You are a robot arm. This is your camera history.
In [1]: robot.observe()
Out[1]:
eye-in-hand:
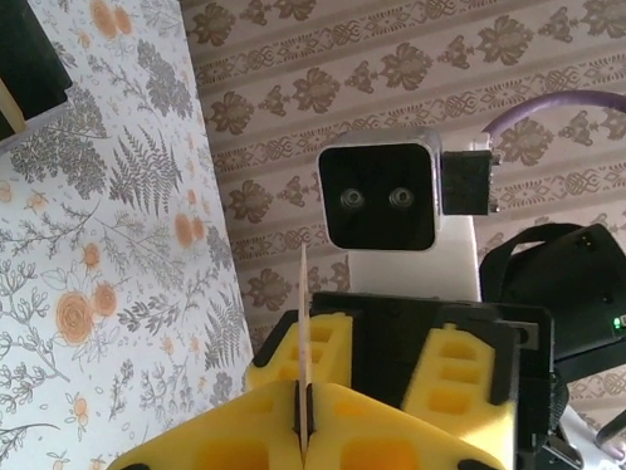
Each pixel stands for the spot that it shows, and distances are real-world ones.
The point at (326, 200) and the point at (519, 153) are 577 millimetres apart.
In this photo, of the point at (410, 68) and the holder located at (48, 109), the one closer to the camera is the holder located at (48, 109).
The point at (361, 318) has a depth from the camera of 185 millimetres.
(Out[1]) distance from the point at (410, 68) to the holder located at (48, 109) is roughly 535 millimetres
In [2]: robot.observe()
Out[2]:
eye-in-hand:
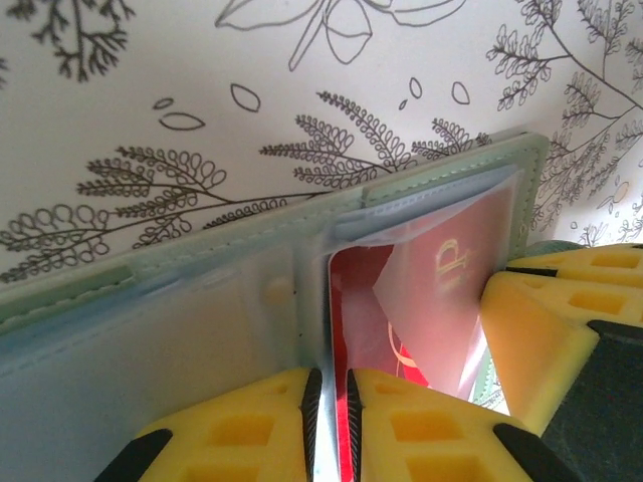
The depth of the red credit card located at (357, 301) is 91 millimetres.
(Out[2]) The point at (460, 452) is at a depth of 56 millimetres.
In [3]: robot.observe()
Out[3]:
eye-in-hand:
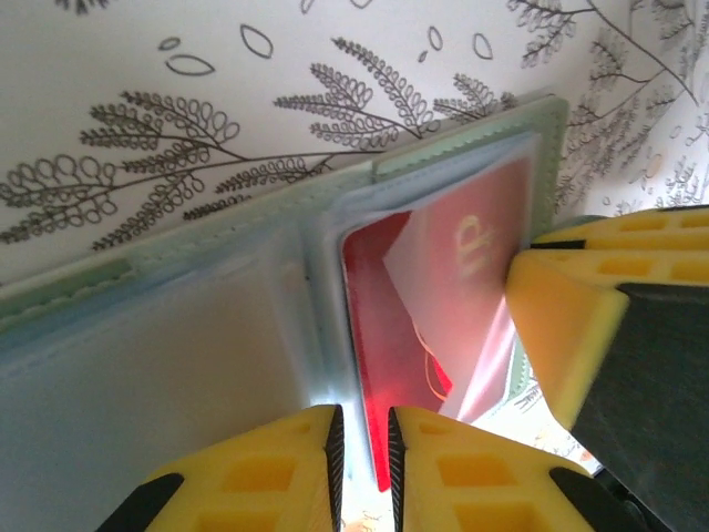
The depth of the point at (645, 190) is 160 millimetres.
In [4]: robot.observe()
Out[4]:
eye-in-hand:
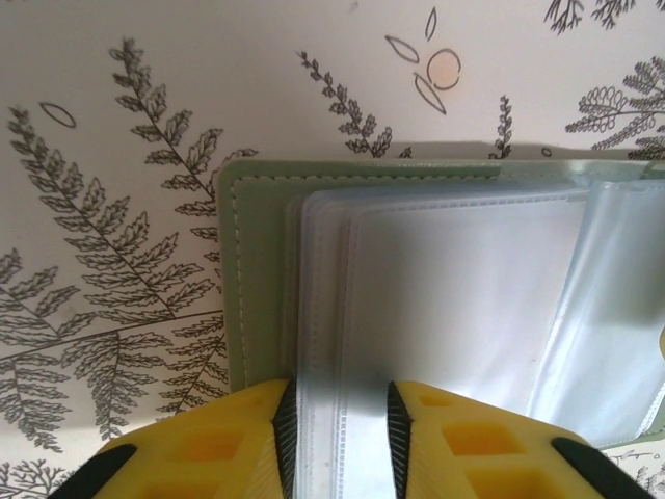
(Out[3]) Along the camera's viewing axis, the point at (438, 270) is 99 millimetres out.
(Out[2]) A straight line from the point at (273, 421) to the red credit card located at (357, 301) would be 34 millimetres long.
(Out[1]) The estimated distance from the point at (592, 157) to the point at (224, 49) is 552 millimetres.
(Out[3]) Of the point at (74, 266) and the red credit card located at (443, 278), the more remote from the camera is the red credit card located at (443, 278).
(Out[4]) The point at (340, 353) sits 90 millimetres from the camera.
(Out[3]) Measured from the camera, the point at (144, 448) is 73 millimetres away.
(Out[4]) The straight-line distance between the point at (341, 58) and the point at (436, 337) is 64 millimetres.
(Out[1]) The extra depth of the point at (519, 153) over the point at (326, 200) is 495 millimetres.
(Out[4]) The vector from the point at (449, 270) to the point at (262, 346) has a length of 45 millimetres.
